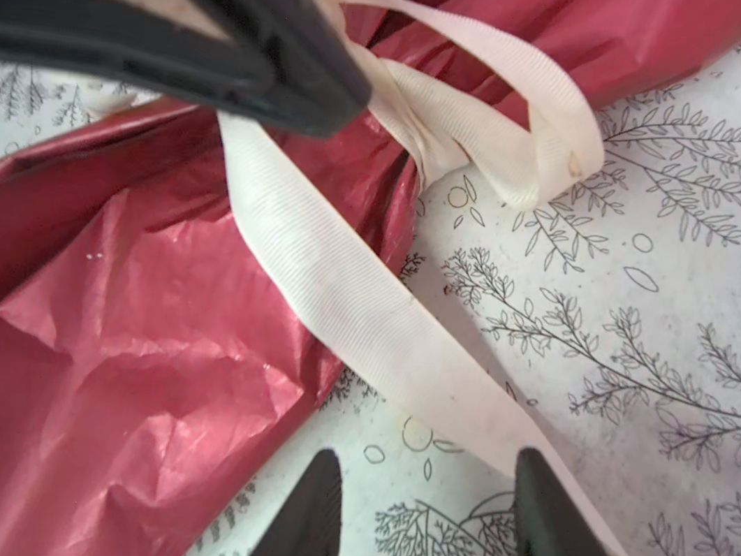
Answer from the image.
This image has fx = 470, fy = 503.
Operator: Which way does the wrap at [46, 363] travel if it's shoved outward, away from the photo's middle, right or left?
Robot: Left
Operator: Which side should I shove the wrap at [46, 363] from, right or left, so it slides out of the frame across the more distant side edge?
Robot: Left
